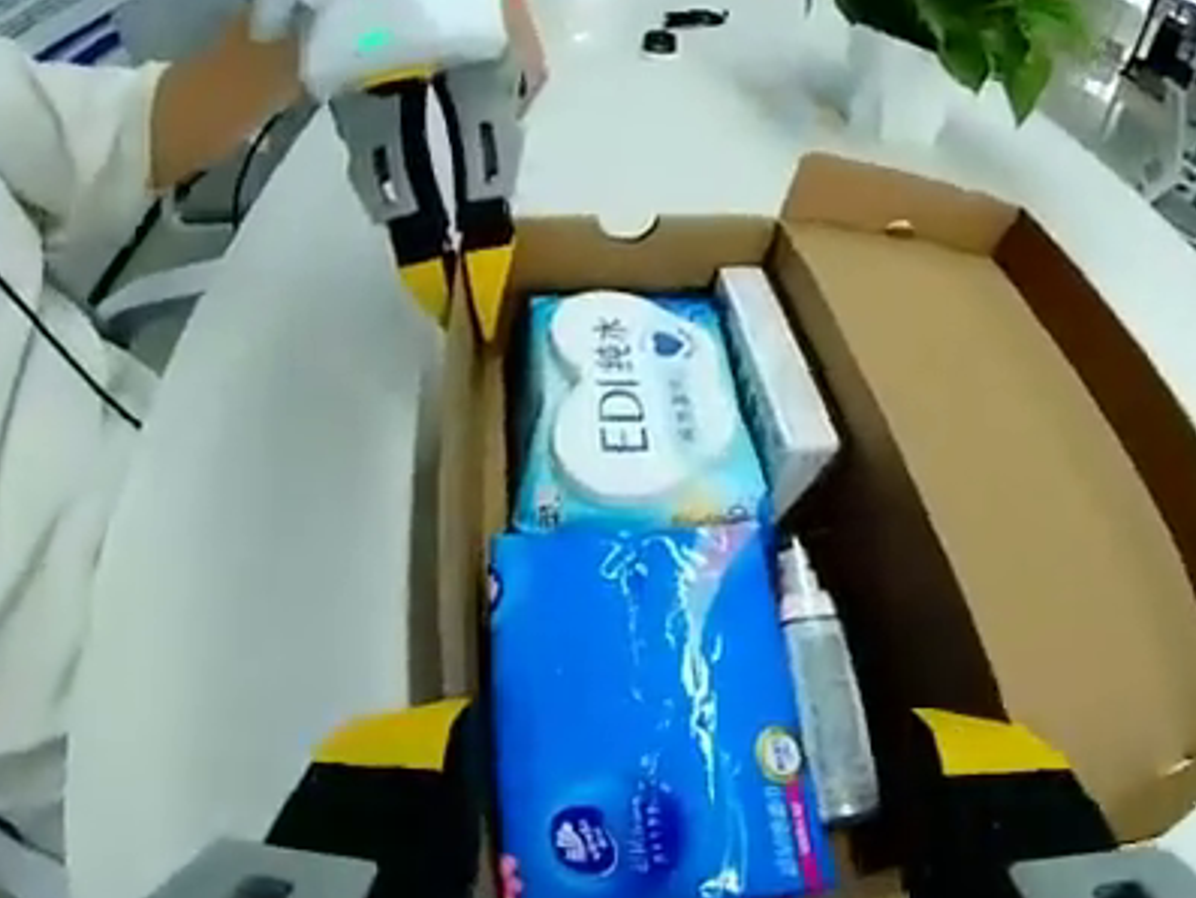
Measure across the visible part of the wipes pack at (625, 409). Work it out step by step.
Real size ≈ 8.7 cm
Edges: (525, 409), (739, 409)
Apparent size = 739 − 525 = 214 px
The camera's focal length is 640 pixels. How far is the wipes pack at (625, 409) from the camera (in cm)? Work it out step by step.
Distance = focal length × real size ÷ apparent size = 640 × 8.7 ÷ 214 = 26.0 cm
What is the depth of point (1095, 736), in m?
0.15
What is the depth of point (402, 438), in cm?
30.3
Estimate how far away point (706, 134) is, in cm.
57.8
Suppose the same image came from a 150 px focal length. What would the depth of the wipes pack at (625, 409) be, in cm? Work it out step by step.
Distance = focal length × real size ÷ apparent size = 150 × 8.7 ÷ 214 = 6.1 cm
